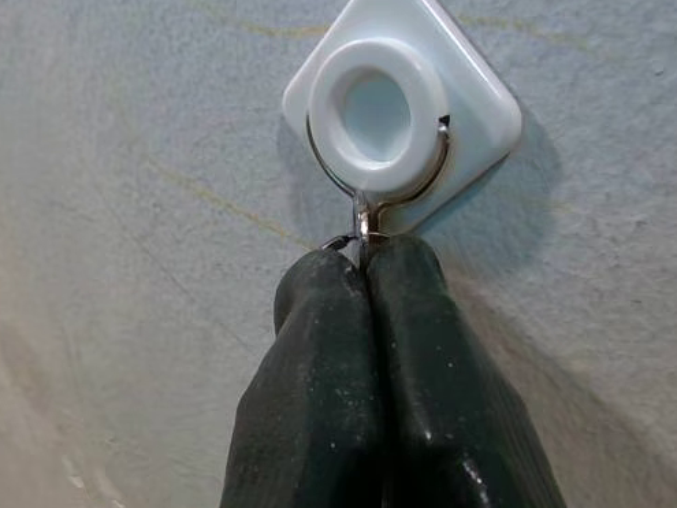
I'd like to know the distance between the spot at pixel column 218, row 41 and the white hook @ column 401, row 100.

~5.4 cm

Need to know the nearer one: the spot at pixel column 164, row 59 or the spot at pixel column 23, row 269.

The spot at pixel column 164, row 59

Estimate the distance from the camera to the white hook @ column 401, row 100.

~9.9 cm

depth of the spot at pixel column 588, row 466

~10.9 cm

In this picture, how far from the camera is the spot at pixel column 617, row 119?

~8.6 cm

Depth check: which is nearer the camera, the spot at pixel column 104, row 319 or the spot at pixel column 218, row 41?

The spot at pixel column 218, row 41

